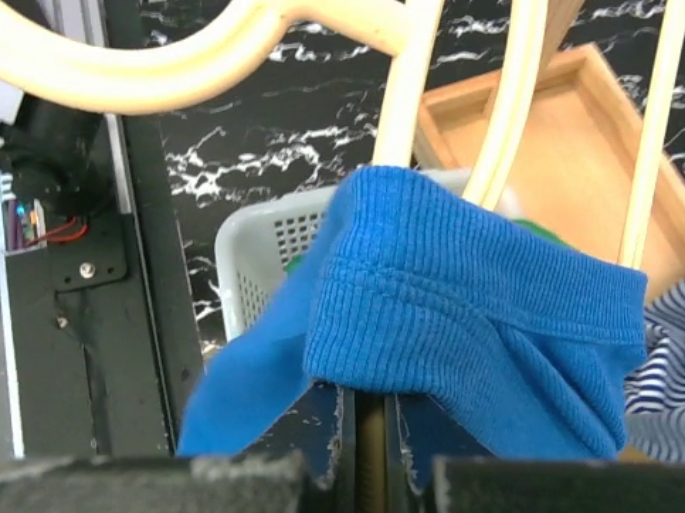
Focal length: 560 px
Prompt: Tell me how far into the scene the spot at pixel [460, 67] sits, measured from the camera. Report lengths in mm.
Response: 668 millimeters

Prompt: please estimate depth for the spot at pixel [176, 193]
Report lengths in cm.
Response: 59.3 centimeters

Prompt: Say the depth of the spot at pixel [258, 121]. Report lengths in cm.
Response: 62.8 centimeters

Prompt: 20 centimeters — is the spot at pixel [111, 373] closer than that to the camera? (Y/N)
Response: N

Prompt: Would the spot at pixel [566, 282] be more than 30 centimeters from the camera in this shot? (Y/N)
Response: N

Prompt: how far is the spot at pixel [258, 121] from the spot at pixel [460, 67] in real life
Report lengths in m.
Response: 0.249 meters

